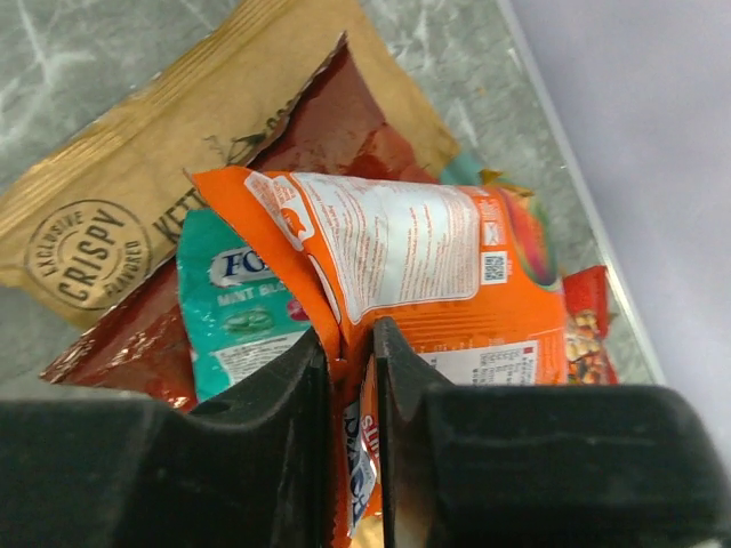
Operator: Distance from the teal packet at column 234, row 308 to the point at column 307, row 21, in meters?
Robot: 0.150
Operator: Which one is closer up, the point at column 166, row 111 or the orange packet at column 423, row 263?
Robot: orange packet at column 423, row 263
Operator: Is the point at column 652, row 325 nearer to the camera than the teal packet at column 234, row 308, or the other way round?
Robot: teal packet at column 234, row 308
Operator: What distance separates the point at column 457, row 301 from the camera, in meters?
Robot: 0.160
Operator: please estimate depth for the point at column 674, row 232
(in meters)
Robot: 0.314
